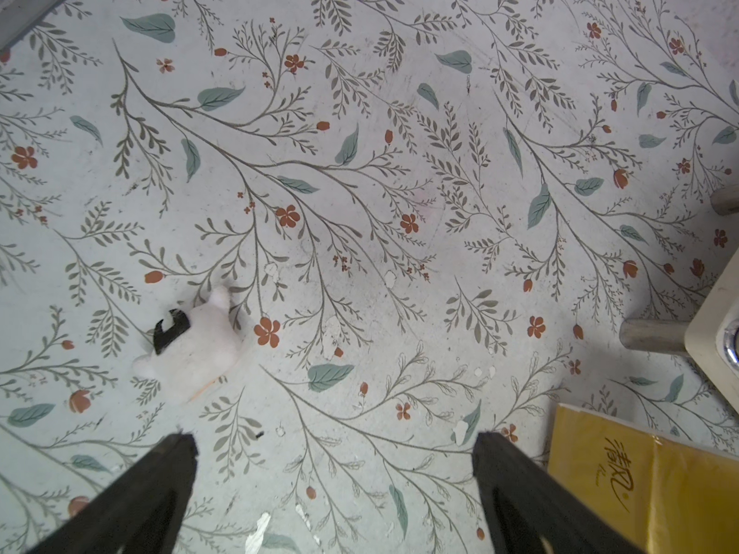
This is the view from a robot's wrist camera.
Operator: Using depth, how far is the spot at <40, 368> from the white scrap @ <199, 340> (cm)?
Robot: I get 9.9 cm.
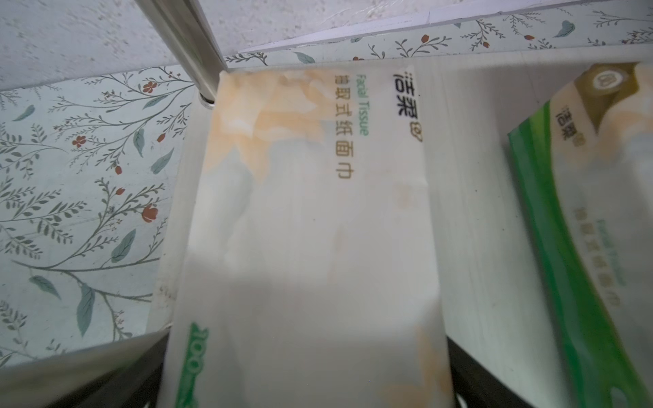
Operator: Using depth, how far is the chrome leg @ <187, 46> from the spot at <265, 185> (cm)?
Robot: I get 10.8 cm.
